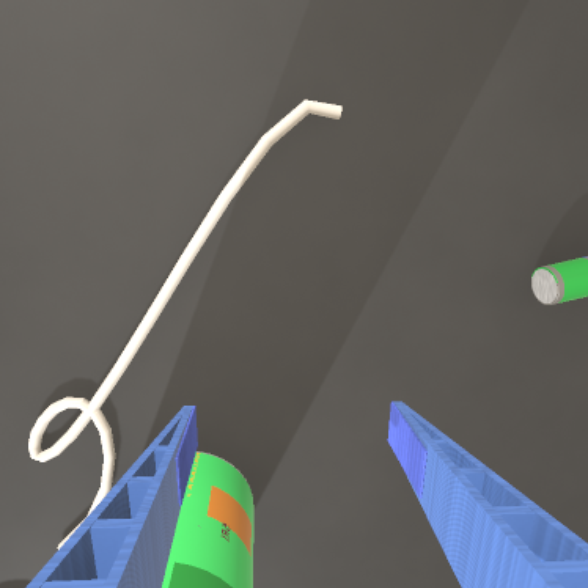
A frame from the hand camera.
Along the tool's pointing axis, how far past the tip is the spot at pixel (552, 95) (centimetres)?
7.6 cm

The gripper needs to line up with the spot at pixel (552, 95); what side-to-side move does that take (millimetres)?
118 mm right

